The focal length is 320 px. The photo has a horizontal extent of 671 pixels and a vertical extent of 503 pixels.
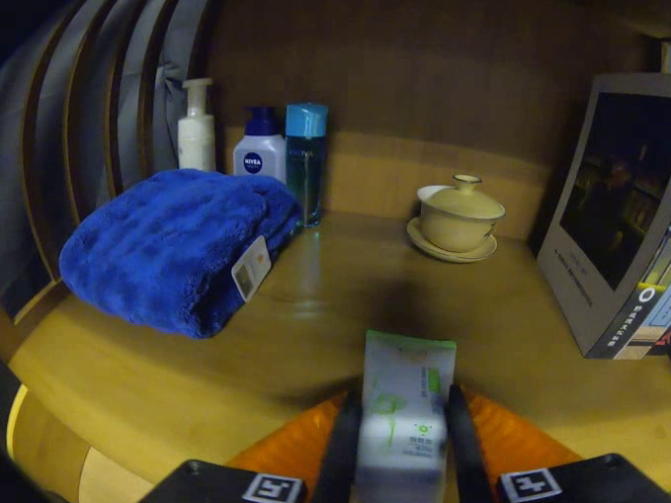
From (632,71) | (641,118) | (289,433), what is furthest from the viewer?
(632,71)

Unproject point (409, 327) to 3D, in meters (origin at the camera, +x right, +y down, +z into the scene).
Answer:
(0.053, 0.064, 0.226)

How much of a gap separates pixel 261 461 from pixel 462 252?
28.1 centimetres

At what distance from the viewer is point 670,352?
6.34 inches

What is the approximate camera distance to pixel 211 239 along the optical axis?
0.226 meters

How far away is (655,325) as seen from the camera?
151 mm

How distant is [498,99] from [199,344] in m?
0.403

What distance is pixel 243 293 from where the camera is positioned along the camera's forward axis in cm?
24.3

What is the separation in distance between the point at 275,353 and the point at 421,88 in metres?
0.341

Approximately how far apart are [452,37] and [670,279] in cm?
35.7

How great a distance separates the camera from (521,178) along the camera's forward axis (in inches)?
13.39

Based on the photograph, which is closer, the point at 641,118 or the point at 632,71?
the point at 641,118

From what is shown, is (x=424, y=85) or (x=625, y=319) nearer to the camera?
(x=625, y=319)

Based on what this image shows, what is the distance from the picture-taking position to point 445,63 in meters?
0.296

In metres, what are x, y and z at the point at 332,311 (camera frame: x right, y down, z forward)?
(-0.003, 0.052, 0.242)

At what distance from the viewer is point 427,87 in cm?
31.7

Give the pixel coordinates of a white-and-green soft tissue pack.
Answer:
(403,414)

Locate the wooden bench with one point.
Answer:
[157,375]

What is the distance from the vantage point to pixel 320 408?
12.9 cm
